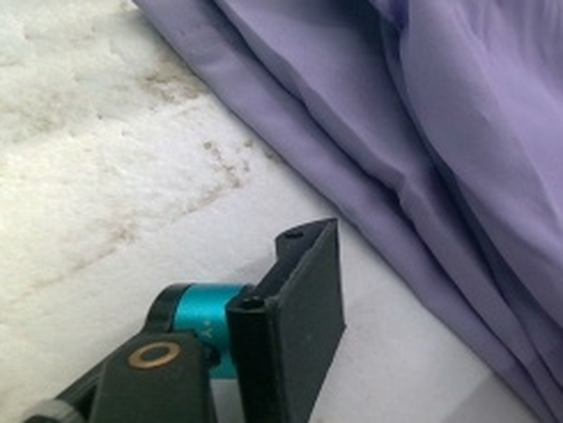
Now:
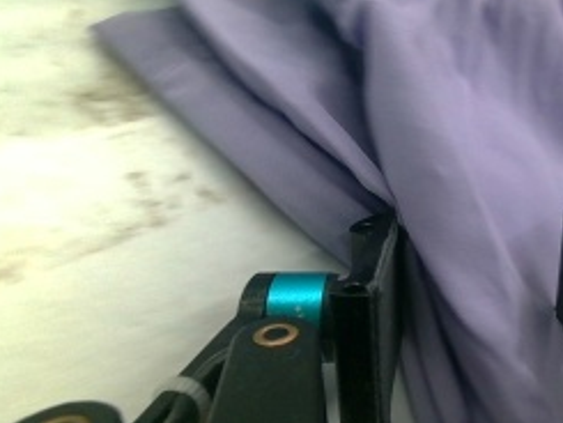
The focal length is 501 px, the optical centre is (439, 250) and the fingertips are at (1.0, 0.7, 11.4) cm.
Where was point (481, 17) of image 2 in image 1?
out of view
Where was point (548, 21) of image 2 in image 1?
out of view
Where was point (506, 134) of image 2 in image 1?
[515, 85]
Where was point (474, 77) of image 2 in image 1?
[486, 37]
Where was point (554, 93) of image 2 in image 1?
[556, 46]
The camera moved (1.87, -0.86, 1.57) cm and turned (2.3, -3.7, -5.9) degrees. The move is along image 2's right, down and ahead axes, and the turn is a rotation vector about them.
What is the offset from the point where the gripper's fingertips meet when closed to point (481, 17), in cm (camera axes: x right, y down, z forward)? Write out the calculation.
In image 1: out of view, so can't triangulate
Estimated depth ~ 12.0 cm
Right of the camera = (x - centre x) * depth / focal length = (481 - 439) * 12.0 / 501 = 1.0 cm
Down from the camera = (y - centre y) * depth / focal length = (17 - 250) * 12.0 / 501 = -5.6 cm
Offset = (right, down, depth) - fingertips = (1.0, -5.6, 12.0) - (1.0, 0.7, 11.4) = (0.0, -6.3, 0.6) cm
Between the fingers? no
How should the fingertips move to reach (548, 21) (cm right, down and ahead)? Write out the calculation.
In image 1: out of view, so can't triangulate
Estimated depth ~ 12.8 cm
Right of the camera = (x - centre x) * depth / focal length = (548 - 439) * 12.8 / 501 = 2.8 cm
Down from the camera = (y - centre y) * depth / focal length = (21 - 250) * 12.8 / 501 = -5.9 cm
Offset = (right, down, depth) - fingertips = (2.8, -5.9, 12.8) - (1.0, 0.7, 11.4) = (1.8, -6.6, 1.4) cm
Between the fingers? no
